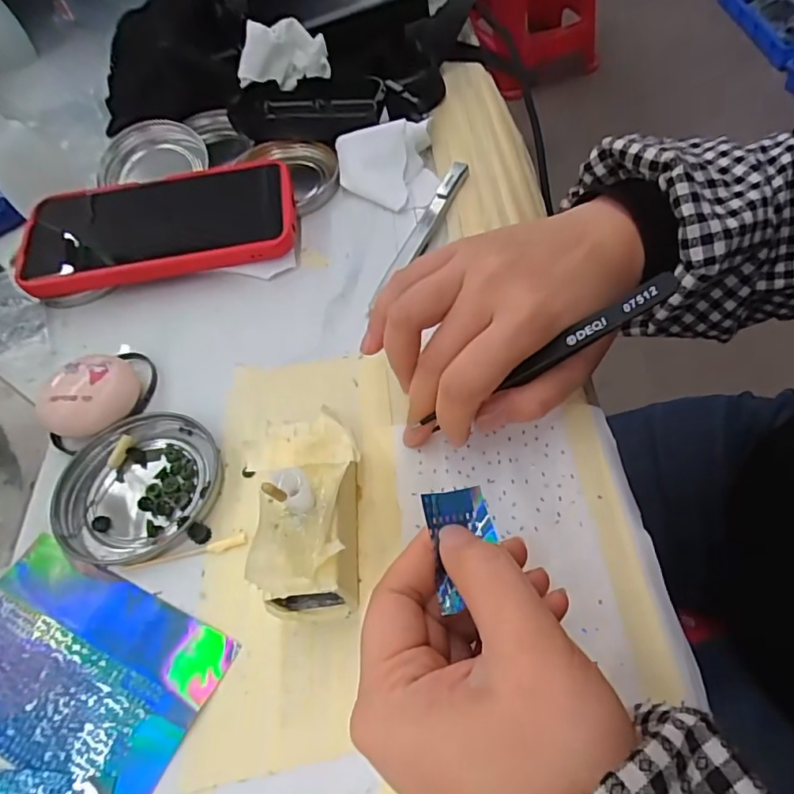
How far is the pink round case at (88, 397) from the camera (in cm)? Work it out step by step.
Opposite edges: (41, 421), (134, 369)
Real size: about 5.6 cm
Size in the image = sqrt((134 - 41)^2 + (421 - 369)^2) = 107 px
Focal length: about 540 px
Distance = focal length * real size / size in the image = 540 * 5.6 / 107 = 28.3 cm
